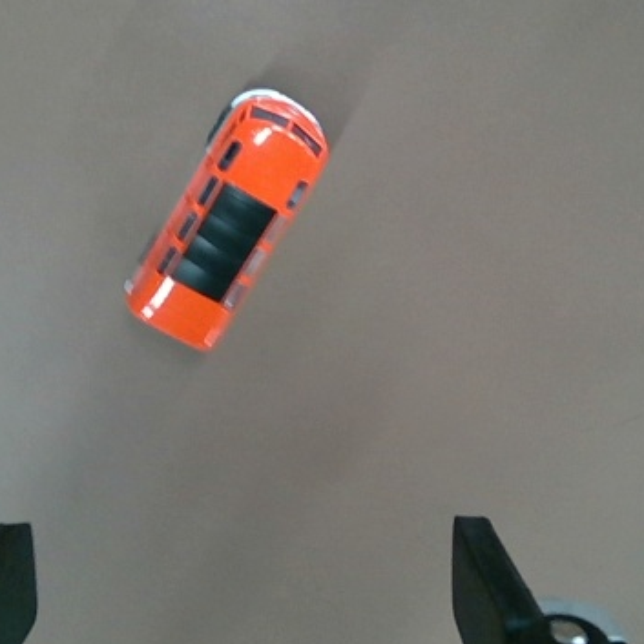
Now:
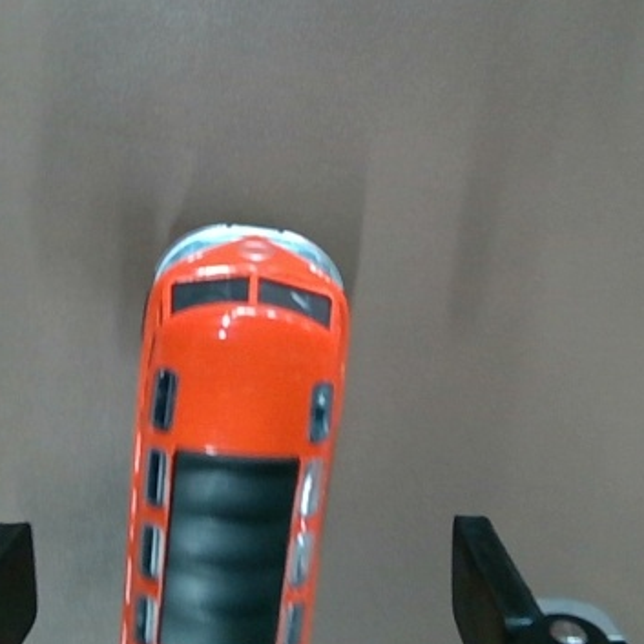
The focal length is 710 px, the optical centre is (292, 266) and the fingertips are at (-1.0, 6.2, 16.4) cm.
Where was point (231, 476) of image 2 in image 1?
[245, 204]
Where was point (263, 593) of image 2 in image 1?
[232, 268]
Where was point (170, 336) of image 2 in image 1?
[244, 126]
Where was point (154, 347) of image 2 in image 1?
[232, 130]
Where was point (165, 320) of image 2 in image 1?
[245, 118]
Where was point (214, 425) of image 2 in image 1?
[247, 177]
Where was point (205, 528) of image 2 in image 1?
[222, 223]
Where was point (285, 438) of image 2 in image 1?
[275, 199]
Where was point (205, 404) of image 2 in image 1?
[248, 165]
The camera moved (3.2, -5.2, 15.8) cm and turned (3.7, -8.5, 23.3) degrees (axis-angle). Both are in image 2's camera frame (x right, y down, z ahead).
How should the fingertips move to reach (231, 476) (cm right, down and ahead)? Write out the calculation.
Match in image 1: (245, 204)
Lens distortion: small
Without the rotation = (245, 204) rotated by (-3.7, 8.5, -23.3) degrees = (336, 251)
Parallax in y = 251 - 476 = -225 px
Pixels from centre = 251 - 266 = -15 px
Depth = (focal length * move down - pixels from centre * move ahead) / parallax = (710 * (-5.2) - (-15) * 15.8) / (-225) = (-3692 - (-237)) / (-225) = -3455 / (-225) = 15.4 cm
Right of the camera = (x - centre x) * depth / focal length = (231 - 292) * 15.4 / 710 = -1.3 cm
Down from the camera = (y - centre y) * depth / focal length = (476 - 266) * 15.4 / 710 = 4.6 cm
Offset = (right, down, depth) - fingertips = (-1.3, 4.6, 15.4) - (-1.0, 6.2, 16.4) = (-0.3, -1.6, -1.0) cm
Would the fingertips close on that exact spot? maybe
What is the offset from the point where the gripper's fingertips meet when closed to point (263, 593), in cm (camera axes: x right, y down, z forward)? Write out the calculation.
Match in image 1: (232, 268)
Lens distortion: small
Without the rotation = (232, 268) rotated by (-3.7, 8.5, -23.3) degrees = (350, 315)
Parallax in y = 315 - 593 = -278 px
Pixels from centre = 315 - 266 = 49 px
Depth = (focal length * move down - pixels from centre * move ahead) / parallax = (710 * (-5.2) - 49 * 15.8) / (-278) = (-3692 - 774.2) / (-278) = -4466.2 / (-278) = 16.1 cm
Right of the camera = (x - centre x) * depth / focal length = (263 - 292) * 16.1 / 710 = -0.7 cm
Down from the camera = (y - centre y) * depth / focal length = (593 - 266) * 16.1 / 710 = 7.4 cm
Offset = (right, down, depth) - fingertips = (-0.7, 7.4, 16.1) - (-1.0, 6.2, 16.4) = (0.3, 1.2, -0.3) cm
Would the fingertips close on that exact spot? maybe
